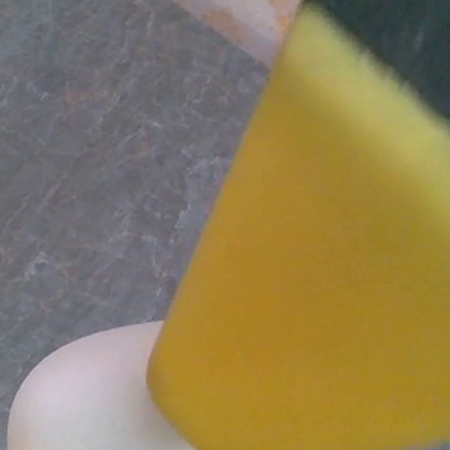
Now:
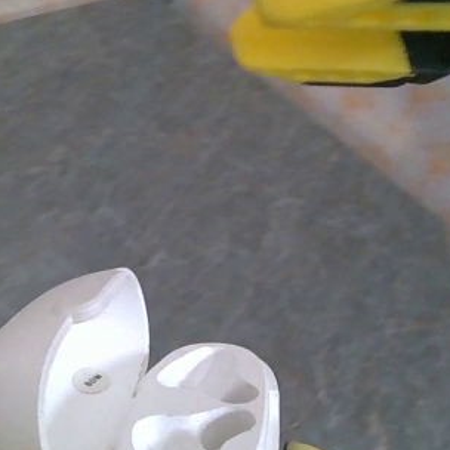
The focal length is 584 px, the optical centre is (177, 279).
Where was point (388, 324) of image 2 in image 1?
hidden
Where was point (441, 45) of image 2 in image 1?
moved
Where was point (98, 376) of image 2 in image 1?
moved
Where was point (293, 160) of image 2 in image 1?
[217, 108]
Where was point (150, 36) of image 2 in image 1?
out of view
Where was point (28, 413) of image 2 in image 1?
moved
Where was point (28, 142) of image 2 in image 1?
out of view
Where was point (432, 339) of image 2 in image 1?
hidden
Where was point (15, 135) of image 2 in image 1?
out of view
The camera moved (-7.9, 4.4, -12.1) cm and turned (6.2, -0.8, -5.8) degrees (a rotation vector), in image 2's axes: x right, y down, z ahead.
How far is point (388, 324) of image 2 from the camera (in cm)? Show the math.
Match in image 1: hidden, so can't triangulate
Depth ≈ 57.7 cm
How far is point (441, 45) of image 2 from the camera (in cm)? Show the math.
Match in image 1: it moved, so can't triangulate
Depth ≈ 20.1 cm
